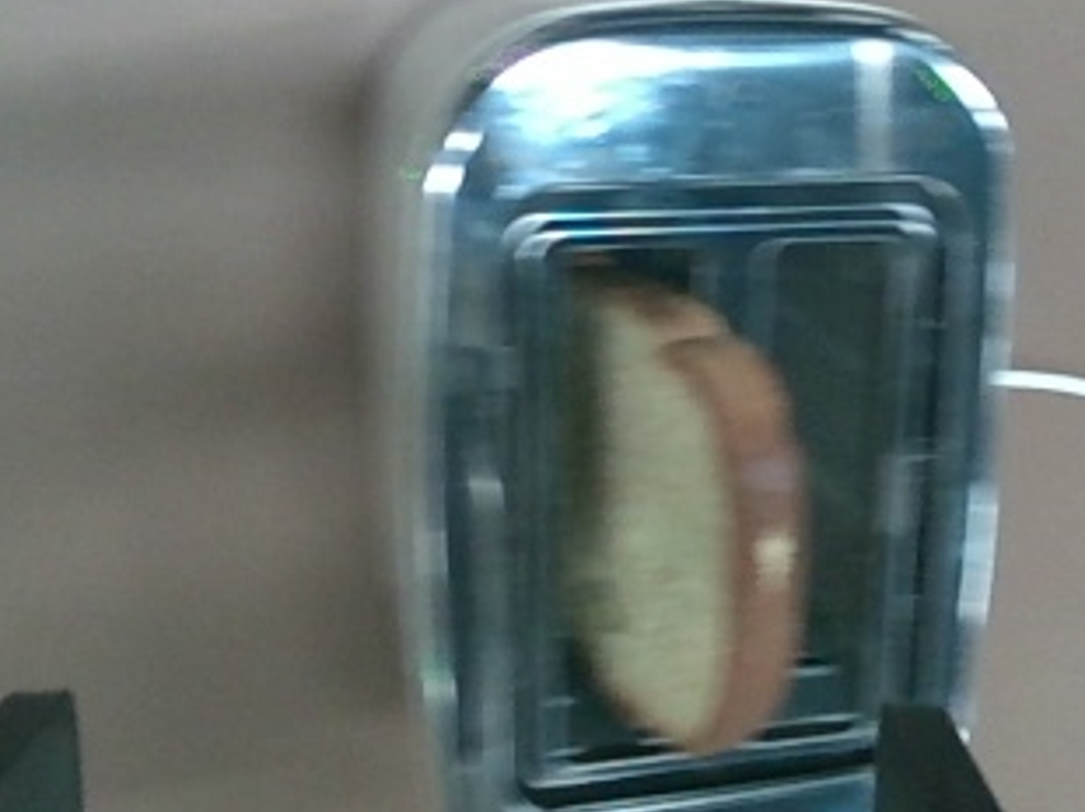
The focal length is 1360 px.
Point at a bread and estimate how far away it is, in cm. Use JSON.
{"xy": [687, 547], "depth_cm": 30.9}
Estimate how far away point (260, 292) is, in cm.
49.2
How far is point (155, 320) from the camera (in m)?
0.49
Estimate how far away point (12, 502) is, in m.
0.49
